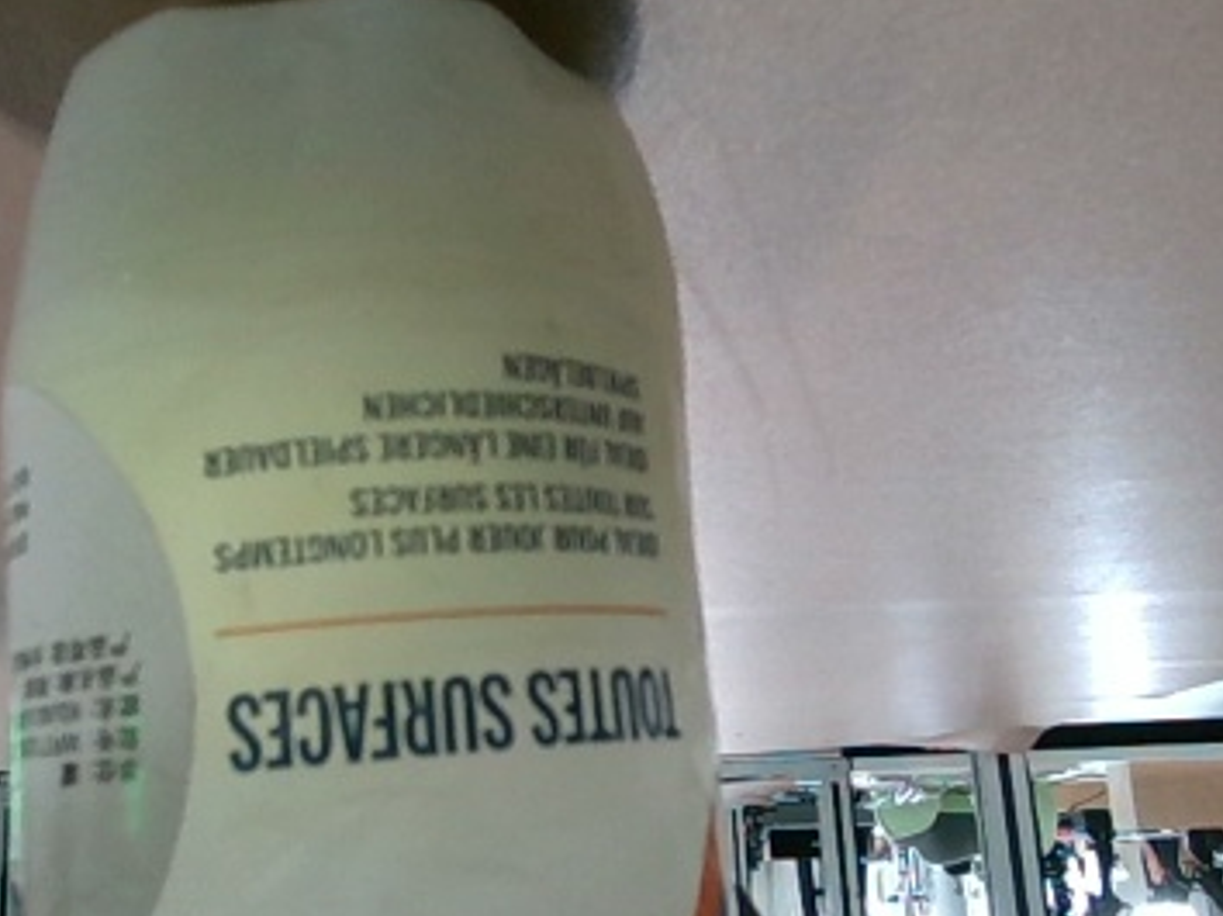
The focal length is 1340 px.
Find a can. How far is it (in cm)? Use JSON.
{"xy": [364, 627], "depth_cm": 10.8}
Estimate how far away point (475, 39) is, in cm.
12.7
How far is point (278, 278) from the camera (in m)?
0.114
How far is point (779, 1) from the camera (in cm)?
14.2
